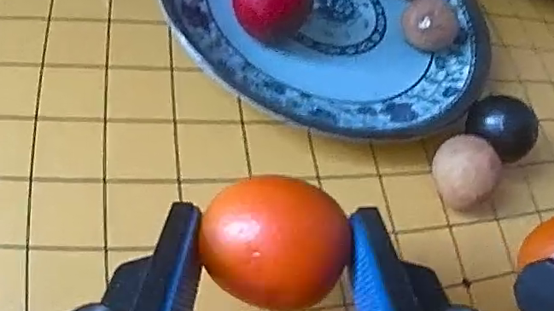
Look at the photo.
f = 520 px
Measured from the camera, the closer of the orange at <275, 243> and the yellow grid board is the orange.
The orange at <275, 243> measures 3.2 centimeters across.
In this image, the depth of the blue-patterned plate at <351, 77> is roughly 20.2 centimeters.
